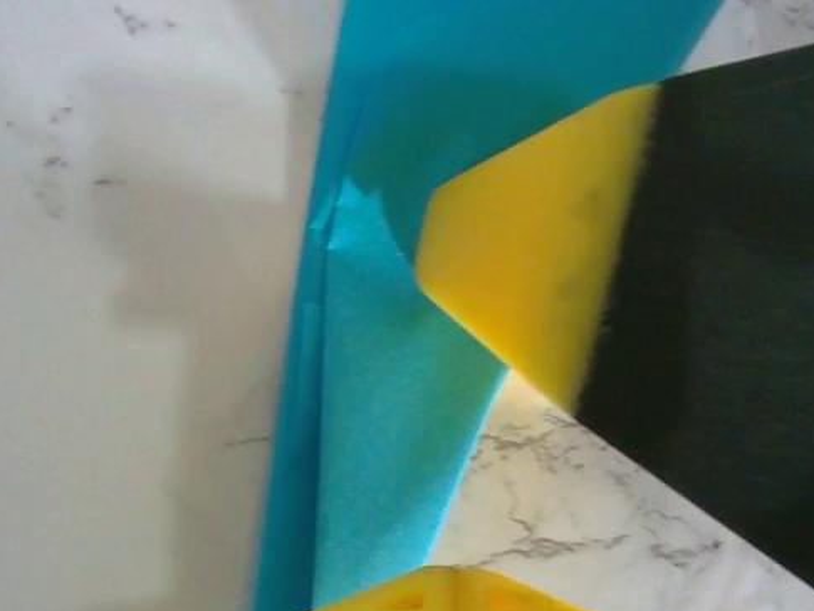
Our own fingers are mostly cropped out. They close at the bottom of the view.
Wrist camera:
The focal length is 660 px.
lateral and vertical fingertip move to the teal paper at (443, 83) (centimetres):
left 0.2, up 6.6
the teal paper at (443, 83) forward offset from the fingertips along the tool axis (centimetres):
4.4
